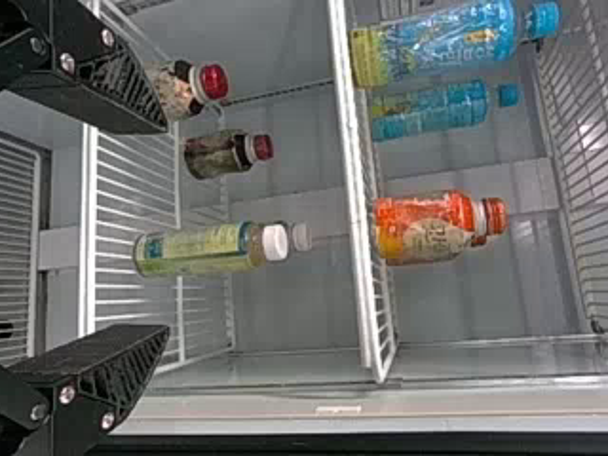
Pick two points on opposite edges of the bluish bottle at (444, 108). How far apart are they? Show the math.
Actual size ≈ 6.0 cm
Opposite edges: (441, 85), (448, 128)
Size in pixels = √((448 - 441)² + (128 - 85)²) = 44 px
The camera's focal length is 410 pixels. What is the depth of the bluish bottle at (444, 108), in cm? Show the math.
Distance = focal length · actual size / size in pixels = 410 · 6.0 / 44 = 55.9 cm
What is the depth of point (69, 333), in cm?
83.8
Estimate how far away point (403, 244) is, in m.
0.416
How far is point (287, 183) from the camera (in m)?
0.760
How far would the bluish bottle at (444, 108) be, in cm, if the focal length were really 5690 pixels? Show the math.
Distance = focal length · actual size / size in pixels = 5690 · 6.0 / 44 = 775.9 cm
